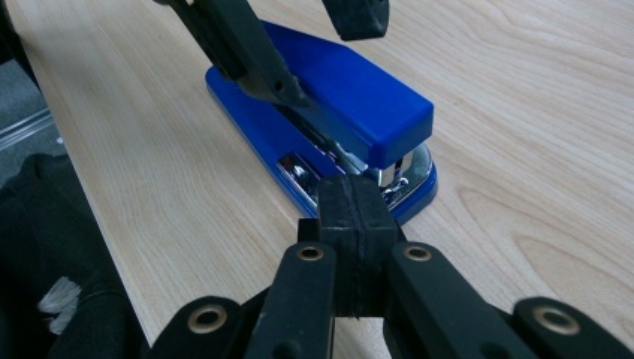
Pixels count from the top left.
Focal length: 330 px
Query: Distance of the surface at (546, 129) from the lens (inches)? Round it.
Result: 6
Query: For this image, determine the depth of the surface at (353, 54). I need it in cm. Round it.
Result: 11
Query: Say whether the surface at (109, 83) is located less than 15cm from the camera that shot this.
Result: No
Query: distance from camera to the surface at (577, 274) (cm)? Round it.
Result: 12
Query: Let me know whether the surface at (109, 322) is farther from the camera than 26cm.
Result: No
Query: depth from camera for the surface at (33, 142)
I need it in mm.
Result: 1074
